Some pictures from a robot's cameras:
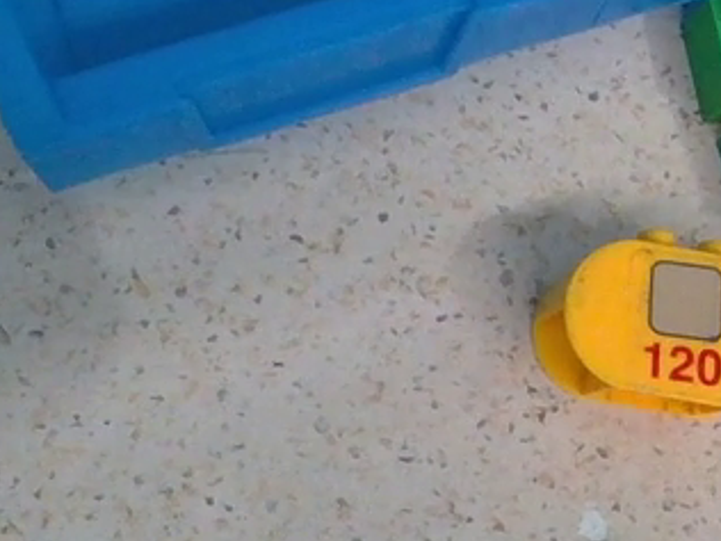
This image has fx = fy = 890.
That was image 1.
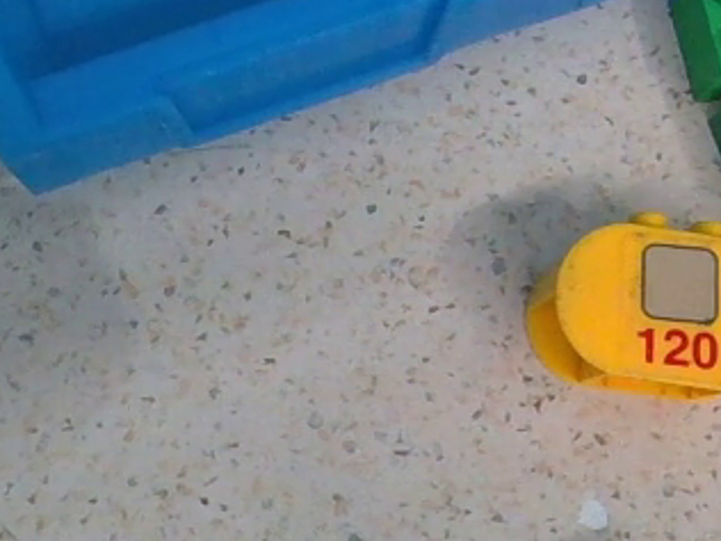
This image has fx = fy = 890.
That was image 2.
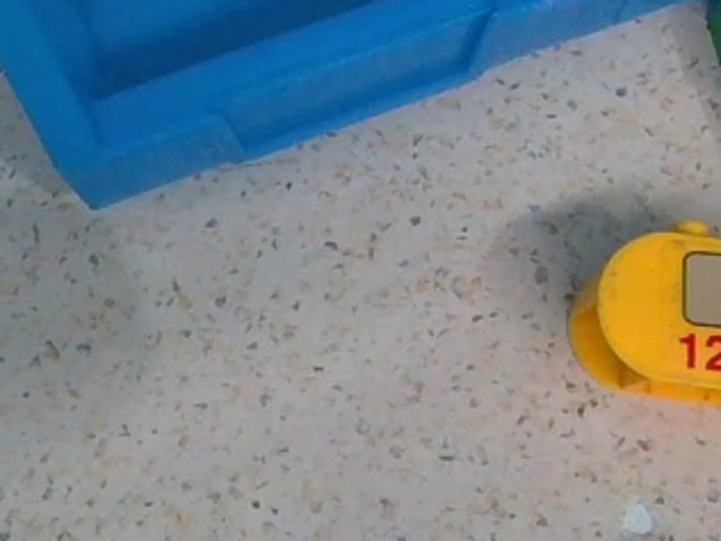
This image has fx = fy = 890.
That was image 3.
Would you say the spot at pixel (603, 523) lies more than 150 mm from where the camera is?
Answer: Yes
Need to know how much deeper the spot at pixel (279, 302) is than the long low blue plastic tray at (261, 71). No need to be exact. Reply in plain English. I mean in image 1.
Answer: From the camera, the spot at pixel (279, 302) is more distant than the long low blue plastic tray at (261, 71) by 41 mm.
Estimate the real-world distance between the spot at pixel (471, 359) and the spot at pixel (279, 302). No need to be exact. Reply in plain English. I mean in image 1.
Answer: The actual distance between the spot at pixel (471, 359) and the spot at pixel (279, 302) is close to 56 mm.
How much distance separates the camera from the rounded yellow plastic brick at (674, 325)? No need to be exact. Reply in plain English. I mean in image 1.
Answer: The range from the camera to the rounded yellow plastic brick at (674, 325) is 223 mm.
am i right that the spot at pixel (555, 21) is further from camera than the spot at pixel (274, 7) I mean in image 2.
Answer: Yes
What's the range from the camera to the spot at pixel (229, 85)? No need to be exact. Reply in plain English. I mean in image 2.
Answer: The depth of the spot at pixel (229, 85) is 212 mm.
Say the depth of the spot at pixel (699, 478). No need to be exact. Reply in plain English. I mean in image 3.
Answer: The distance between the camera and the spot at pixel (699, 478) comes out to 246 mm.
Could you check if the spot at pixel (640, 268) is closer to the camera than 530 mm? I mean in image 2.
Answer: Yes
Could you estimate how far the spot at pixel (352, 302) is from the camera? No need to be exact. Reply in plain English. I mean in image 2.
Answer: The spot at pixel (352, 302) is at a depth of 248 mm.
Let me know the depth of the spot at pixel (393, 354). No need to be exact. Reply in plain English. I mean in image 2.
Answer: Seen from the camera, the spot at pixel (393, 354) lies at a depth of 246 mm.
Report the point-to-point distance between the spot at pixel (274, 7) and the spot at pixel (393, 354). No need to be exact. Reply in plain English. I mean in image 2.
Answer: In the real scene, the spot at pixel (274, 7) and the spot at pixel (393, 354) are separated by 97 mm, point to point.
